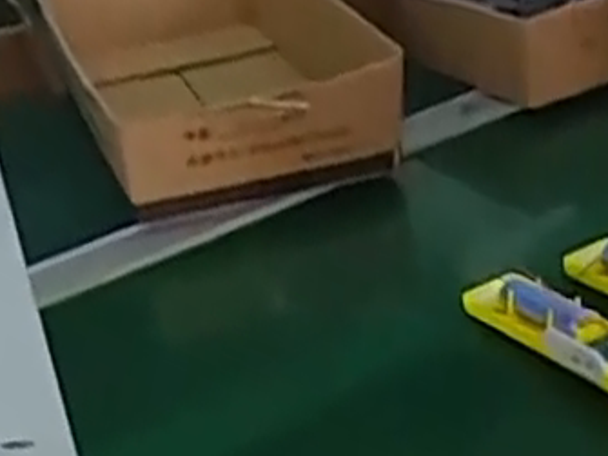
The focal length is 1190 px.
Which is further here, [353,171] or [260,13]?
[260,13]

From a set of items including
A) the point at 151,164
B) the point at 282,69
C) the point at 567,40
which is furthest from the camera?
the point at 282,69

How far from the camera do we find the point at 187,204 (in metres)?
0.806

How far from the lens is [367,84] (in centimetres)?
81.2

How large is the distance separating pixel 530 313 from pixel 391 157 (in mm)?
218

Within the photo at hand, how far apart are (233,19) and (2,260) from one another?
0.814 meters

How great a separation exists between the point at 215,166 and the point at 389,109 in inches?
5.11

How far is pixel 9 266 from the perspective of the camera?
271mm

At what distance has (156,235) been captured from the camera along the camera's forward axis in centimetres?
80.2

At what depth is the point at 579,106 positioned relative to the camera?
927 mm

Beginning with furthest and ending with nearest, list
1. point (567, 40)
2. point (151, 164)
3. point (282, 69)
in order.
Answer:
point (282, 69) → point (567, 40) → point (151, 164)

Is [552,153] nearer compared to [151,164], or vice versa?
[151,164]

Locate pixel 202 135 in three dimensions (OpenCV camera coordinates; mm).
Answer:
(-67, -61, 793)

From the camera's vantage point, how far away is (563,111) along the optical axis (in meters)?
0.919

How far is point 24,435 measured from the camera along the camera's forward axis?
288mm

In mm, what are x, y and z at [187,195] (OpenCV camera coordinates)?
(-78, -22, 802)

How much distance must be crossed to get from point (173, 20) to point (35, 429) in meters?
0.830

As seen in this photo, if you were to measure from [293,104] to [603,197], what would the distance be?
30.9 cm

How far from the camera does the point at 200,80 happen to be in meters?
1.037

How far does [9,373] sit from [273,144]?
532 millimetres

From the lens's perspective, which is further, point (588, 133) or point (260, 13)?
point (260, 13)

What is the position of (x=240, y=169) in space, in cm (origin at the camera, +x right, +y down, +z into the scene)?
(-4.3, -3.9, 81.2)

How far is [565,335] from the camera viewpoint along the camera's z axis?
63.0 cm
